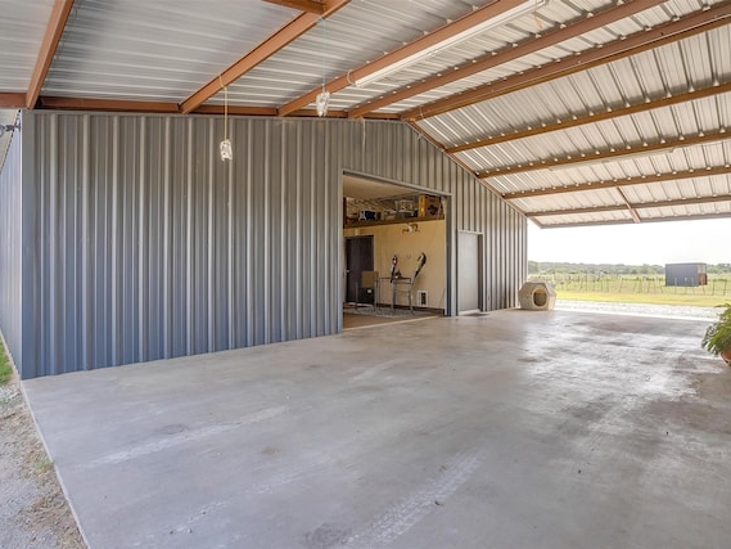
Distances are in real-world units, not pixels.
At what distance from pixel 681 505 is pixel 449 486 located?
1.09 m

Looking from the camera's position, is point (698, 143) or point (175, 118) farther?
point (698, 143)

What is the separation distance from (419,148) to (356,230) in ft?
13.6

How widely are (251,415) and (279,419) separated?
25 cm

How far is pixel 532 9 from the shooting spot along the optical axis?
3.51 m

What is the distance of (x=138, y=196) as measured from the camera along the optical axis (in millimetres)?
5338

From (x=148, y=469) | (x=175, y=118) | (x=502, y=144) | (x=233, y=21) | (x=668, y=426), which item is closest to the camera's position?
(x=148, y=469)

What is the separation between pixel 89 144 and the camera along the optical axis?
5021mm

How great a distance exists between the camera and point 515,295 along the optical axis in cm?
1286

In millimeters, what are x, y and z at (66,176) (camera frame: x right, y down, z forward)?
(-3235, -1055, 4875)

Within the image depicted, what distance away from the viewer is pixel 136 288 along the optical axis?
5.31 m

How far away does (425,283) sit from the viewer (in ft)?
36.7

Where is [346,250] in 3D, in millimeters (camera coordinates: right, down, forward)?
(-578, -736, 13459)

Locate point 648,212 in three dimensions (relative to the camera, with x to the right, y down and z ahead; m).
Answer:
(7.64, -1.66, 11.88)

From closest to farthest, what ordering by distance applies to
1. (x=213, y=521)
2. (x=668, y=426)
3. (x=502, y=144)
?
(x=213, y=521)
(x=668, y=426)
(x=502, y=144)

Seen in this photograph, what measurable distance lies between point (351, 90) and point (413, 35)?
180cm

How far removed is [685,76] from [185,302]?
7.77m

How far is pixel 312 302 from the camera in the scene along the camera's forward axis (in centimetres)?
712

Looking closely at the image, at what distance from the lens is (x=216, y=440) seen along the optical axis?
296 cm

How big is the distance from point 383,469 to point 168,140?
486cm

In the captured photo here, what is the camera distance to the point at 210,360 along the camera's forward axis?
5.44m

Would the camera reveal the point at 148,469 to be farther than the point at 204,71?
No

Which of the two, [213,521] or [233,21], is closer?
[213,521]
